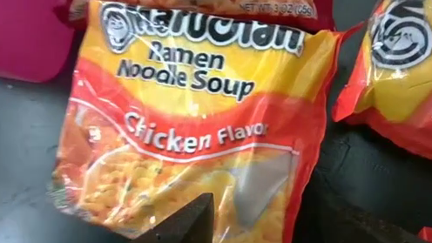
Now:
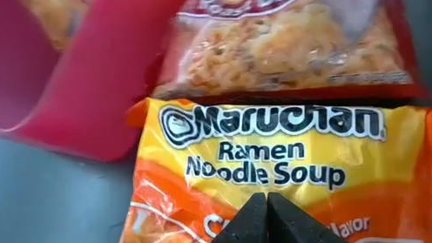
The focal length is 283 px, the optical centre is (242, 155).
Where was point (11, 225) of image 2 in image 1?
out of view
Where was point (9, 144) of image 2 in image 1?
out of view
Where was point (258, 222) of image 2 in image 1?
on the gripper
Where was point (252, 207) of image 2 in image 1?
on the gripper
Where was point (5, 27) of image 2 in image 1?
out of view
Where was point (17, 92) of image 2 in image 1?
out of view
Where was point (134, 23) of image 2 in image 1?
out of view
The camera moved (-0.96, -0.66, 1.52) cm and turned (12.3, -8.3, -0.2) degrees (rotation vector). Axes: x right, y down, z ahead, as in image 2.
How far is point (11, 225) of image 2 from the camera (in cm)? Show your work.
In image 1: out of view, so can't triangulate
Depth ~ 20.8 cm
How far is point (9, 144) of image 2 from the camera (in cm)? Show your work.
In image 1: out of view, so can't triangulate
Depth ~ 24.3 cm
